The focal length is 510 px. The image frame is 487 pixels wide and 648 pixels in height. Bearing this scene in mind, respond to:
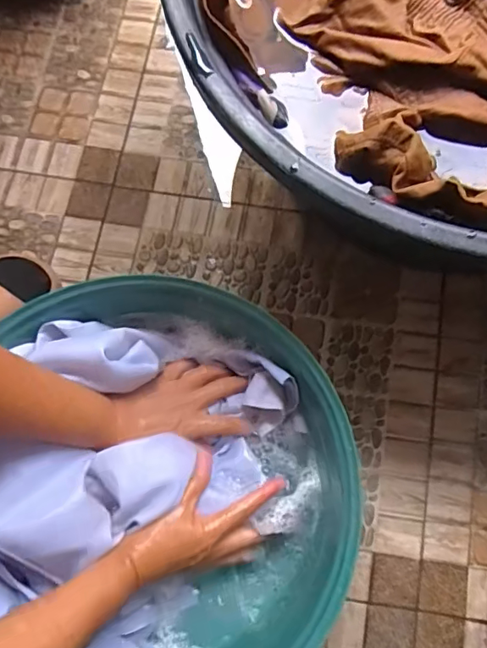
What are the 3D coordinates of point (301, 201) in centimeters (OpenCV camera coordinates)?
(7.4, -14.6, 60.3)

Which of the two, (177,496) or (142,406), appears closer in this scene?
(177,496)

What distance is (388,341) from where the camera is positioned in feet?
1.813

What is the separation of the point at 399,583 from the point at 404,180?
38.3cm

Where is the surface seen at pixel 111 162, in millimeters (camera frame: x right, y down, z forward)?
(-155, -199, 645)

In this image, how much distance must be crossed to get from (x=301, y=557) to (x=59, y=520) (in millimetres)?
222

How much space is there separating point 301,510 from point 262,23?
437 mm

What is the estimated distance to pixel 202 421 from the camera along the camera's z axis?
1.655ft

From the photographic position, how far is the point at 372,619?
0.485 m

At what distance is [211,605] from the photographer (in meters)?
0.495

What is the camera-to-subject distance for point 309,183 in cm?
33.9

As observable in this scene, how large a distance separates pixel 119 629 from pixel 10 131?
574 mm

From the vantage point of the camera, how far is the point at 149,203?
2.060 feet

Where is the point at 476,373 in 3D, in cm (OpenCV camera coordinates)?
(25.7, 5.4, 53.2)

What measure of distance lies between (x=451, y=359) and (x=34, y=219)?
0.509 meters

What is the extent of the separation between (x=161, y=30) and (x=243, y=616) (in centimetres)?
70.0

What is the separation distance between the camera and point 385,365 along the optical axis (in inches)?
21.54

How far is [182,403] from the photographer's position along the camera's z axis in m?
0.505

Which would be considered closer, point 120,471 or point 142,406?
point 120,471

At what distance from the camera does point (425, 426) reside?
0.526 meters
